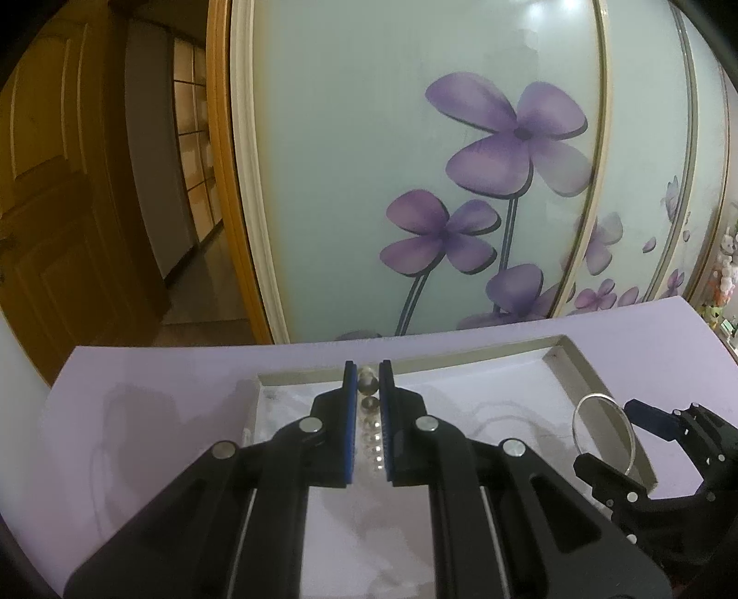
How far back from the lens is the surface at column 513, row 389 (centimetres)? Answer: 22.2 centimetres
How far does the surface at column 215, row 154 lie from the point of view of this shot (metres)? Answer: 0.396 metres
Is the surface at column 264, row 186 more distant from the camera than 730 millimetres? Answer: No
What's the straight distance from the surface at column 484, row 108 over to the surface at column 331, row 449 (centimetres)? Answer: 59.1 centimetres
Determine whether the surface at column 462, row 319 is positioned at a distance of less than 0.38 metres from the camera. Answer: No
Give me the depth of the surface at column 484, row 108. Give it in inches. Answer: 16.6 inches
